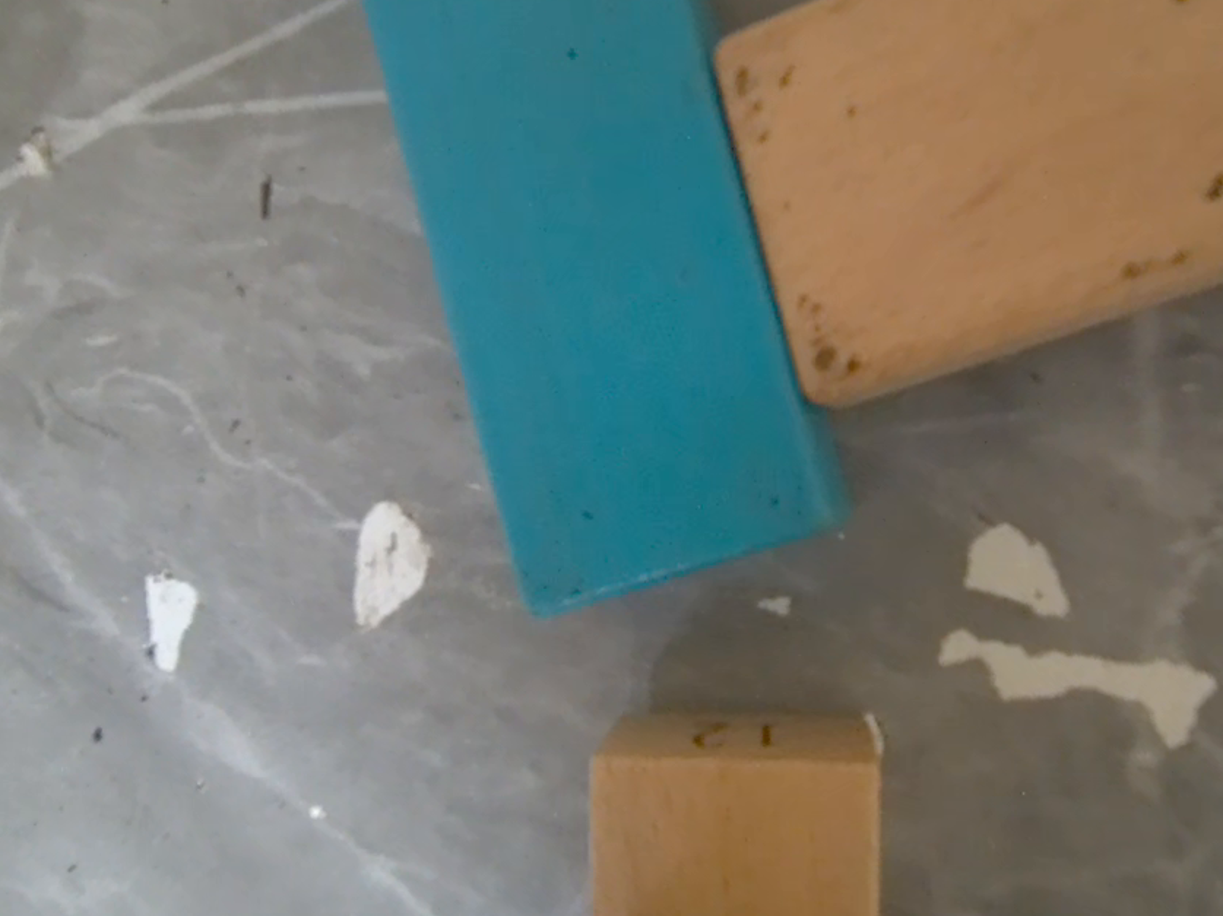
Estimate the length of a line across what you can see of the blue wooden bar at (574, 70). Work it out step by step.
Actual size ~ 3.0 cm
Opposite edges: (394, 119), (715, 33)
Size in the image = sqrt((715 - 394)**2 + (119 - 33)**2) = 332 px
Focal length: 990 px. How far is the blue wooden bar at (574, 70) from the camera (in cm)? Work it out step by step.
Distance = focal length * actual size / size in the image = 990 * 3.0 / 332 = 8.9 cm
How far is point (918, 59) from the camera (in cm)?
7.7
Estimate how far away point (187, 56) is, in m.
0.111
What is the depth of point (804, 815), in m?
0.082
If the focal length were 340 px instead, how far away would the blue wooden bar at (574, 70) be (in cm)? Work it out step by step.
Distance = focal length * actual size / size in the image = 340 * 3.0 / 332 = 3.1 cm
